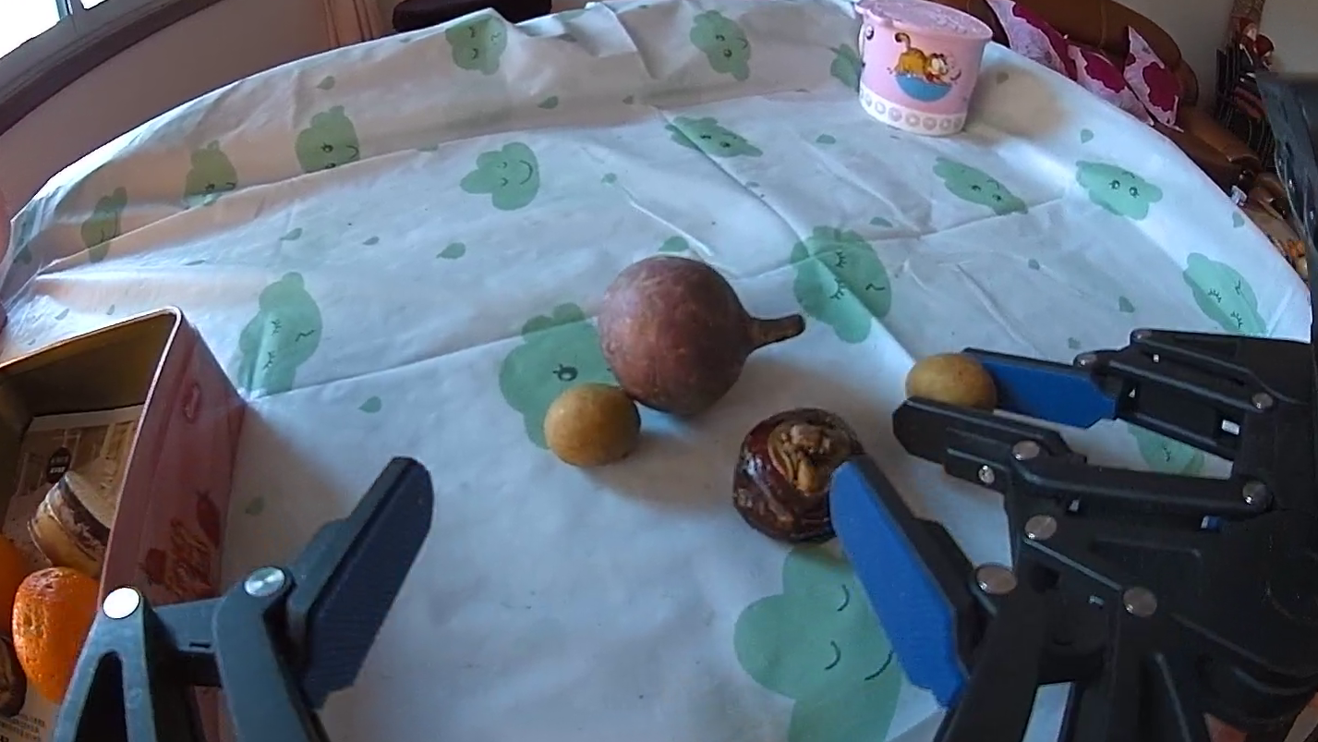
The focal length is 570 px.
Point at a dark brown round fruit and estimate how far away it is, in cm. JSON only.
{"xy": [680, 335], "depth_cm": 14.9}
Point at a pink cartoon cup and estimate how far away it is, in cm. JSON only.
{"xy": [921, 48], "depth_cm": 30.4}
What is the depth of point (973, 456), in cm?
12.1
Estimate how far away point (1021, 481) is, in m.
0.10
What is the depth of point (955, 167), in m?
0.30
